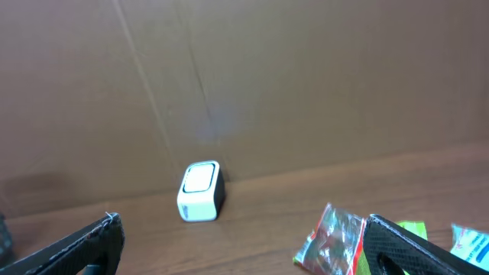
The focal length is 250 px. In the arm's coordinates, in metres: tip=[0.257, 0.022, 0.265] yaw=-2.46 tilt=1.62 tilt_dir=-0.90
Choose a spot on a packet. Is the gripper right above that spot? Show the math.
Packet: at (471, 240)
Where the gripper would land: below the picture
Error right in the picture ≈ 0.236 m
Error up in the picture ≈ 0.169 m
Picture right, in the arm's axes = (cos(yaw), sin(yaw)) = (cos(-2.46), sin(-2.46)) = (-0.777, -0.630)
Picture up, in the arm's axes = (-sin(yaw), cos(yaw)) = (0.630, -0.777)
Move = error right × picture right + error up × picture up = 0.236 × (-0.777, -0.630) + 0.169 × (0.630, -0.777) = (-0.077, -0.280) m
Goal = tip + move = (0.257, 0.022) + (-0.077, -0.280) = (0.180, -0.258) m
Length of the move = √((-0.077)² + (-0.280)²) = 0.290 m
Lined up (within 0.02 m)? 0.290 ≥ 0.02, so no
